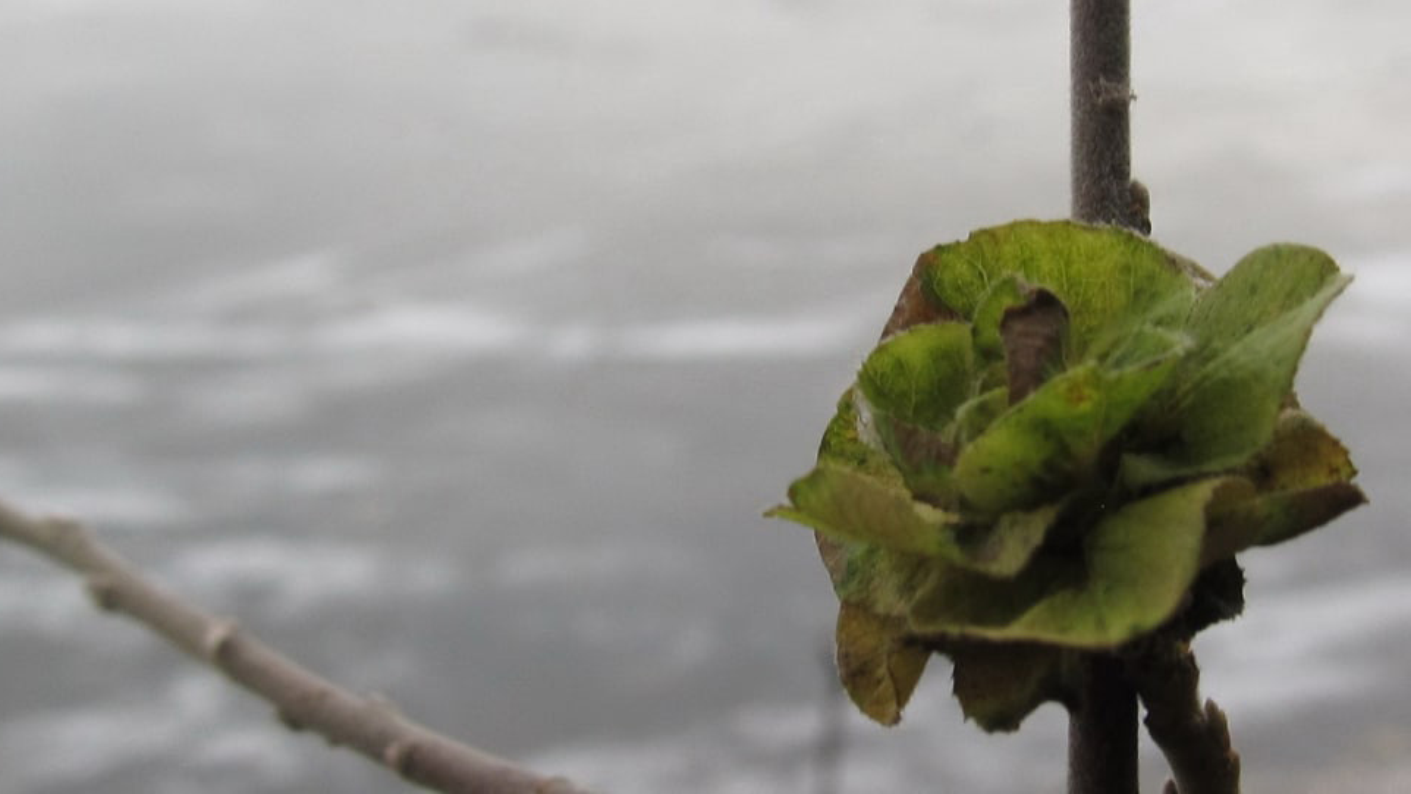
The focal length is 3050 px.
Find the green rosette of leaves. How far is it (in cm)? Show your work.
Position in the image: (1067, 458)
Edge pixels: (841, 611), (1336, 272)
Span in the image = √((1336 - 841)² + (611 - 272)²) = 600 px
Physical span ≈ 3.9 cm
Distance from the camera = focal length × physical span / span in the image = 3050 × 3.9 / 600 = 19.8 cm
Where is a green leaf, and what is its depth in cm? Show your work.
Position in the image: (1084, 584)
Edge pixels: (915, 633), (1243, 486)
Span in the image = √((1243 - 915)² + (633 - 486)²) = 359 px
Physical span ≈ 2.2 cm
Distance from the camera = focal length × physical span / span in the image = 3050 × 2.2 / 359 = 18.7 cm
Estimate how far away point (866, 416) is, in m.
0.21
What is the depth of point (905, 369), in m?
0.21
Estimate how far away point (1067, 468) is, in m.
0.20
